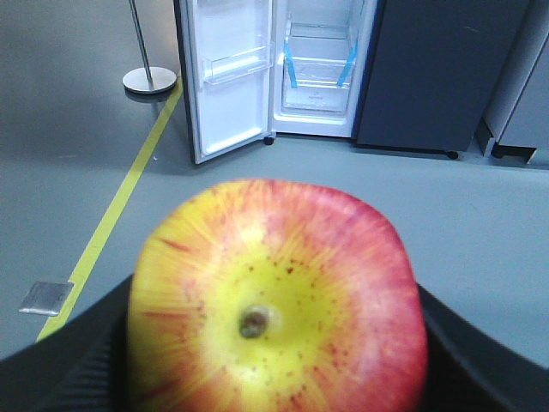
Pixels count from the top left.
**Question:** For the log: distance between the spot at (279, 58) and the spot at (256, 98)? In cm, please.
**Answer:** I get 19.3 cm.

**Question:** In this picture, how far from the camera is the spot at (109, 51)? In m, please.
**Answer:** That's 2.652 m.

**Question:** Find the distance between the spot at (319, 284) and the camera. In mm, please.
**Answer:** Depth: 88 mm.

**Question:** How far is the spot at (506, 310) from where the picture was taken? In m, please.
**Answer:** Approximately 1.308 m.

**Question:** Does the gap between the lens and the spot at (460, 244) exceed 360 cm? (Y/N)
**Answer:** N

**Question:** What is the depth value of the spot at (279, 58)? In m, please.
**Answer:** Approximately 1.750 m.

